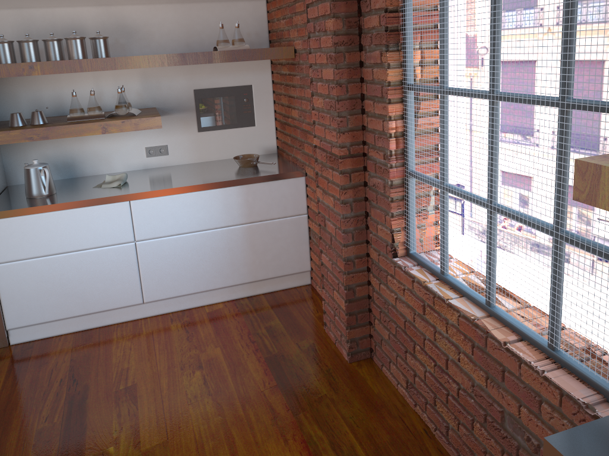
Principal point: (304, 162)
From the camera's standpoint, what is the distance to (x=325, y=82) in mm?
2695

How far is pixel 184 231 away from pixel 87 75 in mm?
1351

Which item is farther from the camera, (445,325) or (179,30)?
(179,30)

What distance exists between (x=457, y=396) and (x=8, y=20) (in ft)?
11.6

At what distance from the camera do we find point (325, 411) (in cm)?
250

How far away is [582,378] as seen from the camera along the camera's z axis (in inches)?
60.7

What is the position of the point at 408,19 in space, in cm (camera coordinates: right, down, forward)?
(45, -61, 226)

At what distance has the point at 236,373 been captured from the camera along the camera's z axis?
2.83 meters

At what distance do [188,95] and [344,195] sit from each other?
185cm

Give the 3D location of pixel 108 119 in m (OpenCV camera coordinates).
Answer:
(-1.25, -0.28, 3.35)

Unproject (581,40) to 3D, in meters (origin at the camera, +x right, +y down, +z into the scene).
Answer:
(2.71, -1.19, 5.11)

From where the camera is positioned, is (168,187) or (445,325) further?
(168,187)

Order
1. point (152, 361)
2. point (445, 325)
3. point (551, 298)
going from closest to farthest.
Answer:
1. point (551, 298)
2. point (445, 325)
3. point (152, 361)

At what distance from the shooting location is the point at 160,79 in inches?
154

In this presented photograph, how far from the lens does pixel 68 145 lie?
3786mm

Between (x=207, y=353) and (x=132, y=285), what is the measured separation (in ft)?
2.41

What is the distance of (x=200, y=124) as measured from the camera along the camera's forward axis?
13.3ft

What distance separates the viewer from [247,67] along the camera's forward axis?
409cm

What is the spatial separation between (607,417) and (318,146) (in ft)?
6.51

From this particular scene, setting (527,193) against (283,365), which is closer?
(283,365)

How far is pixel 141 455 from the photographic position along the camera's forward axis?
2.29 meters

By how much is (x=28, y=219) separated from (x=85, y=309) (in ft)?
2.23

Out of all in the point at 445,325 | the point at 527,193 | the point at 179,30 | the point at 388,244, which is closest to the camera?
the point at 445,325
